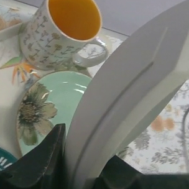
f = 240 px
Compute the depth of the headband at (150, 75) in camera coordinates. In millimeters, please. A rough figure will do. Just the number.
73
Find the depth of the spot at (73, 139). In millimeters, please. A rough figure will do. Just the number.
92
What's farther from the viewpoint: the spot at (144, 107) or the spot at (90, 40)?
spot at (90, 40)
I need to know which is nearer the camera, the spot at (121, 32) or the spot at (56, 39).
spot at (56, 39)
